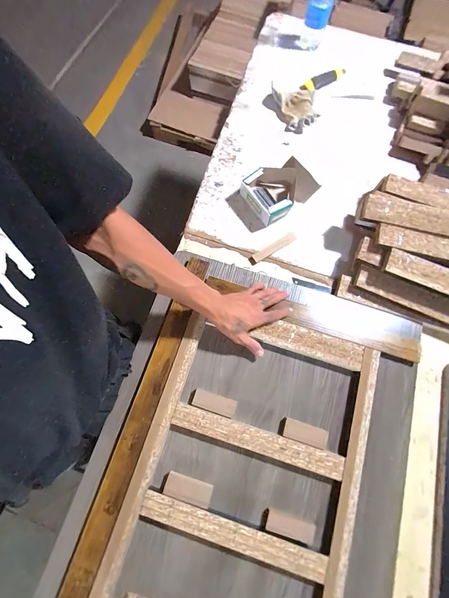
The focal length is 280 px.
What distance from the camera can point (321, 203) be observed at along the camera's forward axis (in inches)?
25.87

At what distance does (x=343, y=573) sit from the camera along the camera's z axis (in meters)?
0.443

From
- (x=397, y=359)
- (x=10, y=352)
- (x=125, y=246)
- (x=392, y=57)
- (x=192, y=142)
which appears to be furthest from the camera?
(x=192, y=142)

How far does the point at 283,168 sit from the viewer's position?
24.98 inches

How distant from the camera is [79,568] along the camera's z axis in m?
0.444

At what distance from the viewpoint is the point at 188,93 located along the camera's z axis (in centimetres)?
148.4

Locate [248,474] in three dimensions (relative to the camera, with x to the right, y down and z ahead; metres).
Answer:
(0.042, 0.313, 0.502)

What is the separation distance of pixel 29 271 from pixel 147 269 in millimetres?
175

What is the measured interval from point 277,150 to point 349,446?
676 millimetres

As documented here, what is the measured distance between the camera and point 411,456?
0.535 m

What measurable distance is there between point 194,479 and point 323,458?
0.226 m

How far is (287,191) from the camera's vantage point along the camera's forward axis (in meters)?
0.664

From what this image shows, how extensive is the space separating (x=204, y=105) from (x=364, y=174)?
1188 mm

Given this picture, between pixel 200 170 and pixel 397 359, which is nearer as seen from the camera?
pixel 397 359

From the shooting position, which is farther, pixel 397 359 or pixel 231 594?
pixel 397 359

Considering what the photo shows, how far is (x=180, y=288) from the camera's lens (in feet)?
1.482

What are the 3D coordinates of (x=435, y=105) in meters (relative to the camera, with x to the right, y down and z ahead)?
(0.491, -0.451, 0.653)

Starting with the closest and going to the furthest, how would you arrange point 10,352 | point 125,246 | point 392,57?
point 10,352
point 125,246
point 392,57

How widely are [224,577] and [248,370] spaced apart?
0.331 meters

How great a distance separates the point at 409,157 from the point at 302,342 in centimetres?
53.2

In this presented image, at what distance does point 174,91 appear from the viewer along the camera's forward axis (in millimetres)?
1504

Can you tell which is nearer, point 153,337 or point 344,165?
point 153,337

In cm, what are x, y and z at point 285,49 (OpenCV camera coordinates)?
(16.8, -68.8, 77.4)
